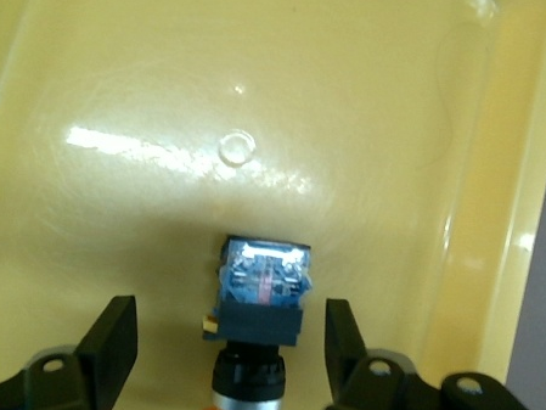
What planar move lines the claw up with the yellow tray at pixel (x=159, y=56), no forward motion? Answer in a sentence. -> Aiming the tool tip at the yellow tray at pixel (x=159, y=56) without moving forward requires 3.6 cm left and 9.6 cm up.
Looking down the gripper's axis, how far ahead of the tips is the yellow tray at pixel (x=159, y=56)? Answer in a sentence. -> Counting only the direction the gripper points, the yellow tray at pixel (x=159, y=56) is ahead of the jaw tips by 6.1 cm.
